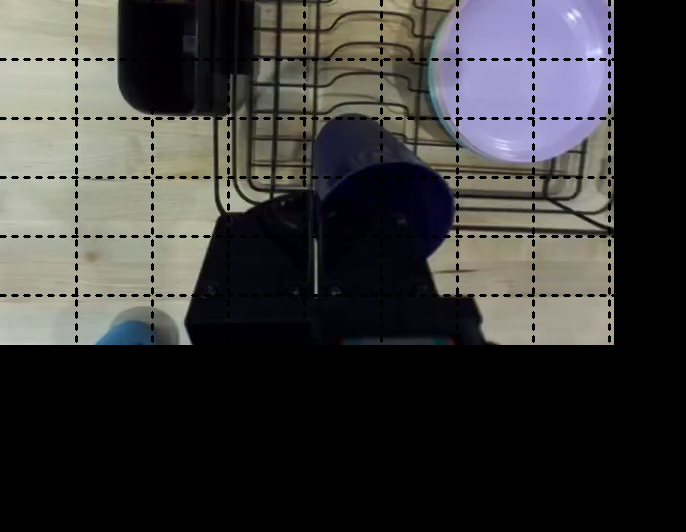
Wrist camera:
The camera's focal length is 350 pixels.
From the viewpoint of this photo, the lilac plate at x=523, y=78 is 34.0 cm away.
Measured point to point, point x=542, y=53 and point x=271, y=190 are 30.2 cm apart.
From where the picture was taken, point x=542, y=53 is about 33.8 cm away.
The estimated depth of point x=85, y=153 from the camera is 36.3 cm.
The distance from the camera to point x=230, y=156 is 37.5 cm.
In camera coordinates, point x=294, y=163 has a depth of 38.0 cm.
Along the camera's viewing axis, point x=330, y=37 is 36.6 cm out.
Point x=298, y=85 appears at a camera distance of 36.7 cm.
